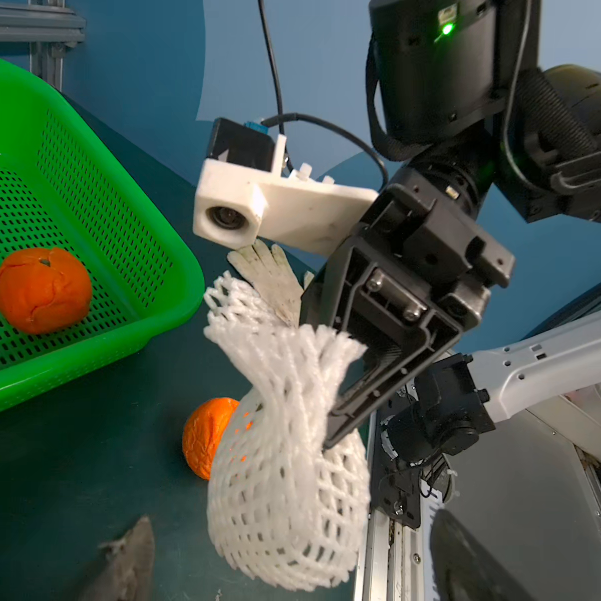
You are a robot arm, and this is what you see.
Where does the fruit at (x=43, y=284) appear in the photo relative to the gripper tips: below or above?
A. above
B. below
A.
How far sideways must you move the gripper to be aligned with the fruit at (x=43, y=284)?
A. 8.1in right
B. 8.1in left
B.
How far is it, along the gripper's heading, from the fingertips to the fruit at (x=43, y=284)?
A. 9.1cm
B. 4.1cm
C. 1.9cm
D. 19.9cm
D.
